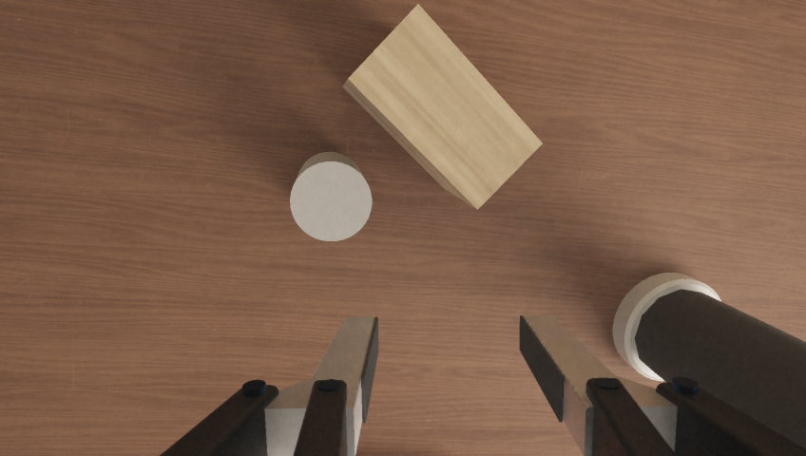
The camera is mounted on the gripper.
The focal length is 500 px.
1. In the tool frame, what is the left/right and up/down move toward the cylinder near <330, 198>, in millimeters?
Move 58 mm to the left and 30 mm up.
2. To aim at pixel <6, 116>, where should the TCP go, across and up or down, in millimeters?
Shift it 267 mm to the left and 79 mm up.
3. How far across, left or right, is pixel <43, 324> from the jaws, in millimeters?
It comes to 268 mm to the left.
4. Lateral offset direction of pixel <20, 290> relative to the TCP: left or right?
Left, judging by the image.
